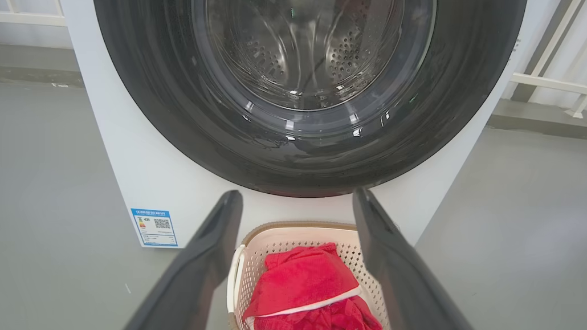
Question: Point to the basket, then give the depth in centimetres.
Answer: (261, 231), 52.0 cm

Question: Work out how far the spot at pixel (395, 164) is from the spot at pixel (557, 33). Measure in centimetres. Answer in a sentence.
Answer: Between the spot at pixel (395, 164) and the spot at pixel (557, 33), the distance is 148.5 cm.

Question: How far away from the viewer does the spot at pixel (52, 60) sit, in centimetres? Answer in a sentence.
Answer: The spot at pixel (52, 60) appears at a camera distance of 113.8 cm.

